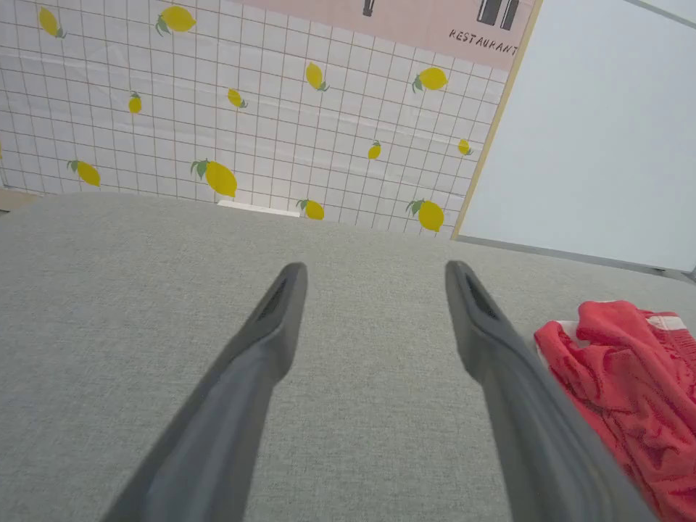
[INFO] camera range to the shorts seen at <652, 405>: 22.8 centimetres.
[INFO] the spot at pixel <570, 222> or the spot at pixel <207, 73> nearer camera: The spot at pixel <207, 73>.
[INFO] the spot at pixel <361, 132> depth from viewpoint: 89.6 centimetres.
